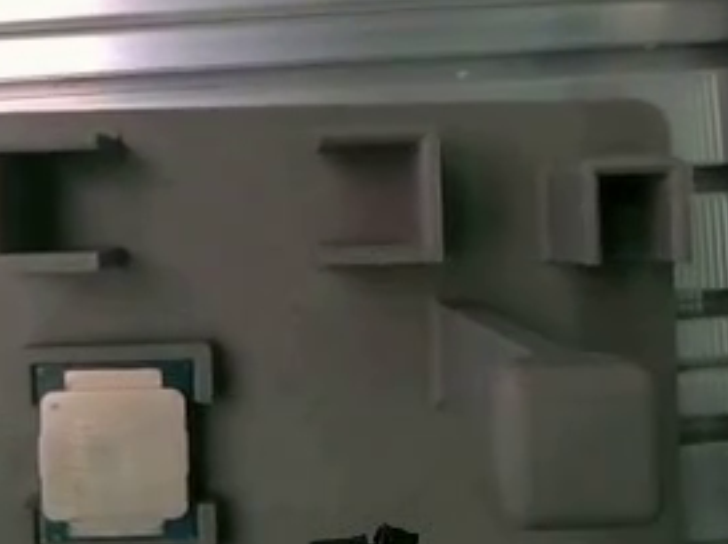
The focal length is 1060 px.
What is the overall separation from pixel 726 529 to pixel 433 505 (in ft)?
0.310

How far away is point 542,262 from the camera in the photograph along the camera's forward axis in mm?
335

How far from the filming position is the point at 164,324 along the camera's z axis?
0.326 meters

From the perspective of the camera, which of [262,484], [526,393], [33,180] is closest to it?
[526,393]

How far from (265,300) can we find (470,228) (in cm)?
6.7

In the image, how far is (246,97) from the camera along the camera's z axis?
33.0 centimetres

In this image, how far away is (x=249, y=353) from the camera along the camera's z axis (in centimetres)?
32.8

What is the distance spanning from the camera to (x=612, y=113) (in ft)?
1.100

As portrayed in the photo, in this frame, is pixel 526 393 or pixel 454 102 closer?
pixel 526 393

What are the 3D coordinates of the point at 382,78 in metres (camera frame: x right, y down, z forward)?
(0.006, -0.061, 0.333)

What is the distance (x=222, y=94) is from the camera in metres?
0.329

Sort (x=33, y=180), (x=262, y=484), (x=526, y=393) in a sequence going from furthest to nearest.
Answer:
(x=262, y=484)
(x=33, y=180)
(x=526, y=393)

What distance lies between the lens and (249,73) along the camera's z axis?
1.081 feet

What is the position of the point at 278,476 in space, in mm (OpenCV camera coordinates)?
(-27, 62, 331)

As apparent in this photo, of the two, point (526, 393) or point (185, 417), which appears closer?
point (526, 393)

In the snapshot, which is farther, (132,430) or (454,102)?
(454,102)

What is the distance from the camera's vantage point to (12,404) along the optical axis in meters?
0.323

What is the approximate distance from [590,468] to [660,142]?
17.0 centimetres

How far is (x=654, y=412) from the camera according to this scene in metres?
0.196

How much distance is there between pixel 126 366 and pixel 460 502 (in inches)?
4.35

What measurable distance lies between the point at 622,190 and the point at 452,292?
60 mm

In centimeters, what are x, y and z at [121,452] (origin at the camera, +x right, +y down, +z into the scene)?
(-7.1, 5.2, 31.1)

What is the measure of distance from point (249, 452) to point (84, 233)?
0.084 meters
